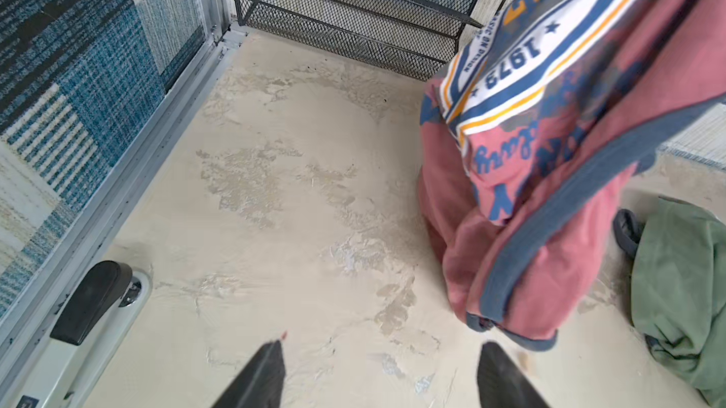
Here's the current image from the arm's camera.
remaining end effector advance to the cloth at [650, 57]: 117 mm
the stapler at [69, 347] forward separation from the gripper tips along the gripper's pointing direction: 128 mm
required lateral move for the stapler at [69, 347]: Left
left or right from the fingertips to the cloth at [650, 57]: Right
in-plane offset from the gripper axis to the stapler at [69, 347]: Left 250 mm and down 160 mm
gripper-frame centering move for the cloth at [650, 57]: Right 141 mm and up 57 mm
